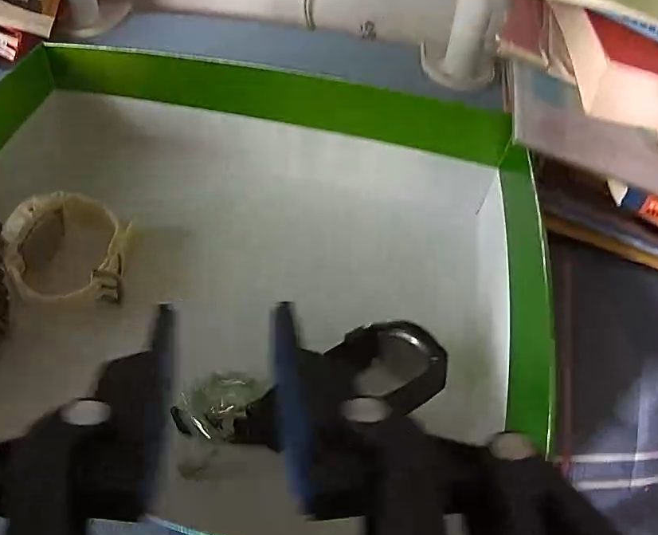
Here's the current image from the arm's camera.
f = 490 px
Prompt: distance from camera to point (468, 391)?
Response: 8.6 inches

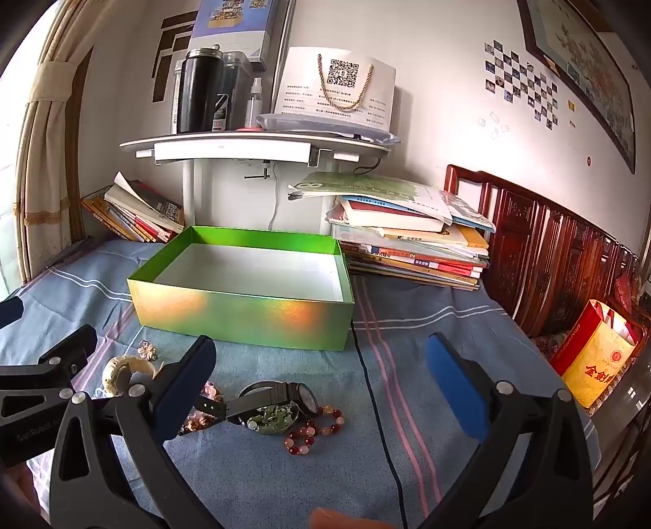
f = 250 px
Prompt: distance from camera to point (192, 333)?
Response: 10.7 inches

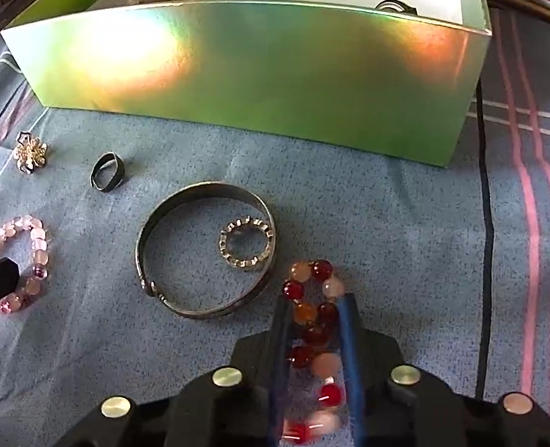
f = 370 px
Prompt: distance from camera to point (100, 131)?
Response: 8.0 inches

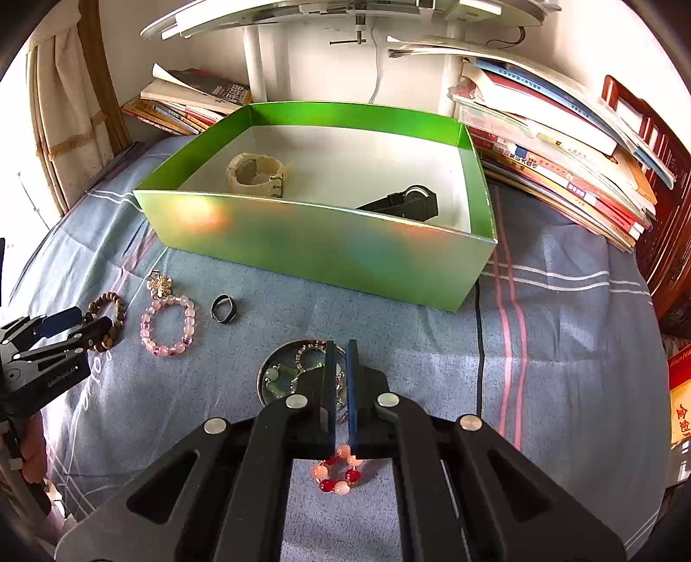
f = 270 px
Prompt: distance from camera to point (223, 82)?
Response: 15.6 inches

